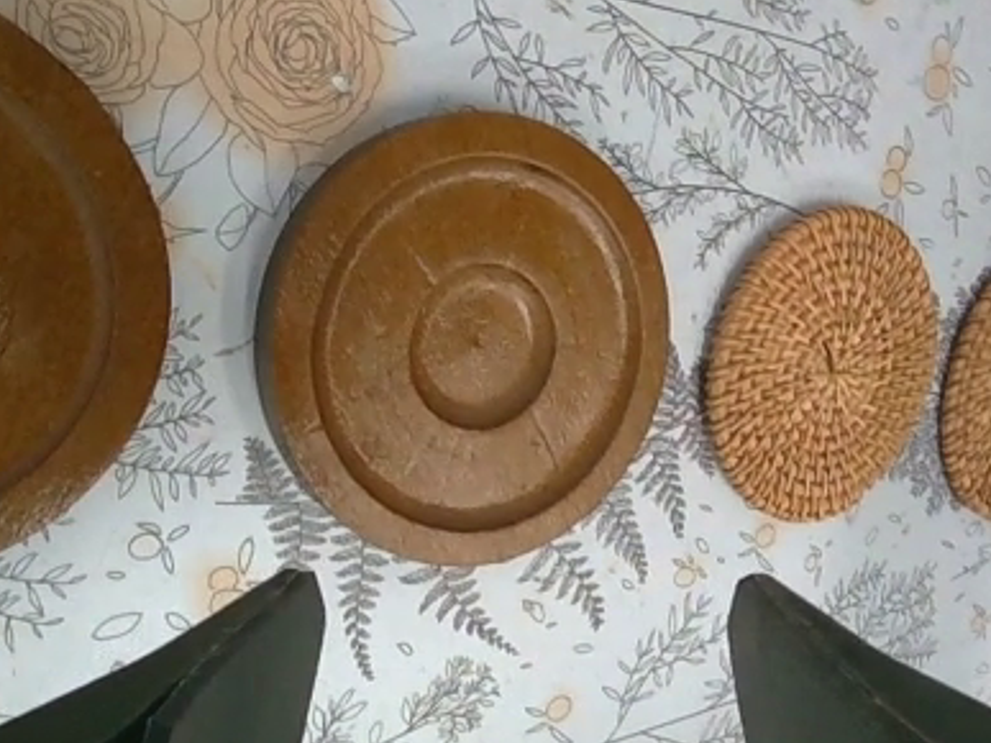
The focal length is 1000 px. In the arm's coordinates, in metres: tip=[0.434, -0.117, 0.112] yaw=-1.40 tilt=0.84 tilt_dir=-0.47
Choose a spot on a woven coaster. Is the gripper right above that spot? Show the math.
Woven coaster: at (828, 336)
Where the gripper would land: (304, 469)
Gap right in the image: about 0.170 m
Gap up in the image: about 0.020 m
Image right, in the arm's axes = (cos(yaw), sin(yaw)) = (cos(-1.40), sin(-1.40)) = (0.170, -0.985)
Image up, in the arm's axes = (-sin(yaw), cos(yaw)) = (0.985, 0.170)
Move = gap right * image right + gap up * image up = 0.170 * (0.170, -0.985) + 0.020 * (0.985, 0.170) = (0.049, -0.164) m
New position = tip + move = (0.434, -0.117) + (0.049, -0.164) = (0.483, -0.281) m
Length of the move = sqrt(0.049^2 + (-0.164)^2) = 0.171 m
Lined up (within 0.02 m)? 0.171 >= 0.02, so no
